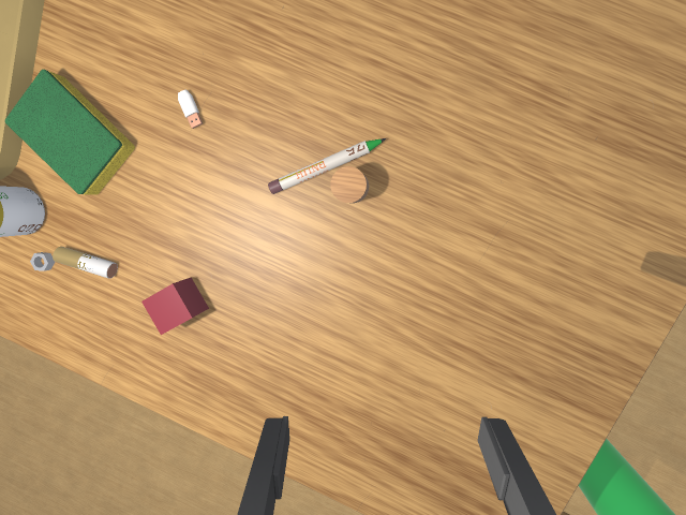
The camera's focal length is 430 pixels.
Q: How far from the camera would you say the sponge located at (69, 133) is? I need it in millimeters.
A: 433 millimeters
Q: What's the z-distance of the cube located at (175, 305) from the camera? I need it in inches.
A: 16.9 inches
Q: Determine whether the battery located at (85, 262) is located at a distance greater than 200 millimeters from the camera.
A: yes
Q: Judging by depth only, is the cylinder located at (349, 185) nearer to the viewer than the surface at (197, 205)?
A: yes
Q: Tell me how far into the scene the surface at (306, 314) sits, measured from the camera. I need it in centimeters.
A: 45.6 centimeters
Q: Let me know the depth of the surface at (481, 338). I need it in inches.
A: 17.2 inches
